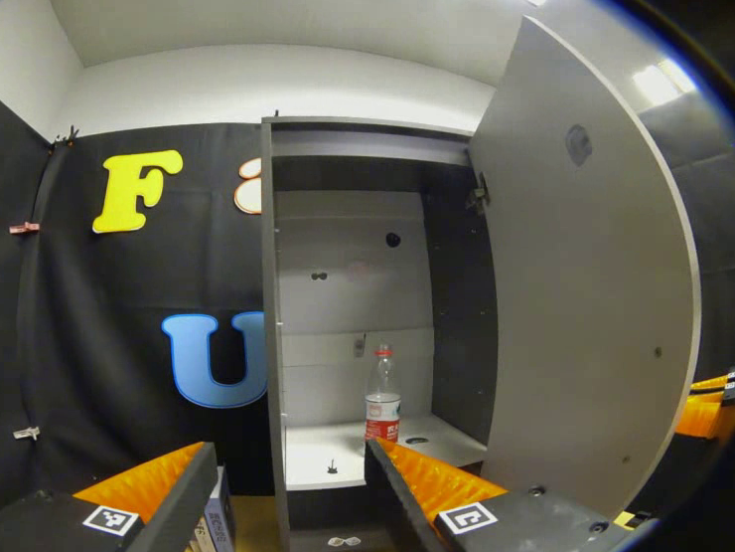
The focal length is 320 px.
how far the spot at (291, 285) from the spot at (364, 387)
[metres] Approximately 0.309 metres.
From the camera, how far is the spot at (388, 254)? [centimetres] It's 76.1 centimetres away.
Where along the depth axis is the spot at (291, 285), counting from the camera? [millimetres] Approximately 685 millimetres.
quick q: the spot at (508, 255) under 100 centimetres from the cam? Yes.
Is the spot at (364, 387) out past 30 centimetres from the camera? Yes.
